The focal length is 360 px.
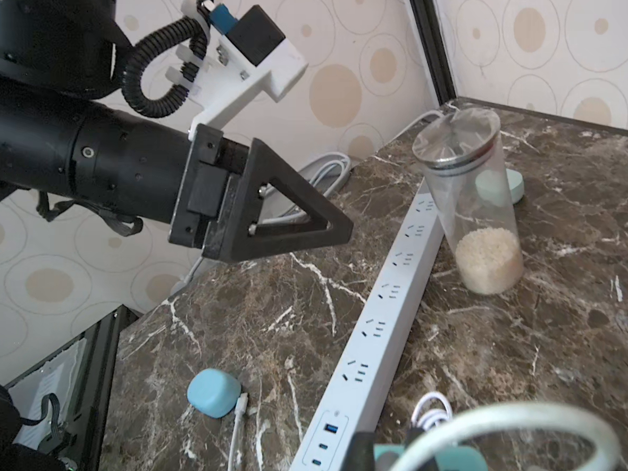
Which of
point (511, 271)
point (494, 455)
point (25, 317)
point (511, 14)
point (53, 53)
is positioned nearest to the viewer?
point (53, 53)

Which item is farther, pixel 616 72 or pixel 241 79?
pixel 616 72

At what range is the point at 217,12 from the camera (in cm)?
23.9

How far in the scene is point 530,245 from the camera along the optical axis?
33.7 centimetres

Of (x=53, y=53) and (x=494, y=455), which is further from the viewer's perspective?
(x=494, y=455)

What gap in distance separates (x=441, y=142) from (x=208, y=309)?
428mm

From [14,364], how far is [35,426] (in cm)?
20.4

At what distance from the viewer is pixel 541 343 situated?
0.266m

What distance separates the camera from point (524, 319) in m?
0.288

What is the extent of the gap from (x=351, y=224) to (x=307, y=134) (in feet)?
1.611

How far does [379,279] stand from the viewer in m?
0.379

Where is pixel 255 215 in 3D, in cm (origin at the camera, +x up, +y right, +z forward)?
(1.1, -3.1, 21.7)

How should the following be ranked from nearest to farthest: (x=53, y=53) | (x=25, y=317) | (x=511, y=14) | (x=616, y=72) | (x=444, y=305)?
1. (x=53, y=53)
2. (x=444, y=305)
3. (x=616, y=72)
4. (x=511, y=14)
5. (x=25, y=317)

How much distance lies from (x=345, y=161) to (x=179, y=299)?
1.188 feet

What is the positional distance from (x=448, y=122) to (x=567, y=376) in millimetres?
210

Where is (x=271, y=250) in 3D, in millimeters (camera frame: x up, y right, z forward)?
(-9, -23, 226)

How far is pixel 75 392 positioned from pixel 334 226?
1.733ft

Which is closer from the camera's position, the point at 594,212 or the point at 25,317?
the point at 594,212

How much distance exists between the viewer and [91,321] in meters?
0.717

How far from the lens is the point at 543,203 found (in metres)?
0.366

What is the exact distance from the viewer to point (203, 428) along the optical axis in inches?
15.94

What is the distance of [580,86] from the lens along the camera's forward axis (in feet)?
1.469

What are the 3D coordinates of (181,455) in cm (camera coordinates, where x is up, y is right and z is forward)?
(-21.0, -12.9, 39.5)
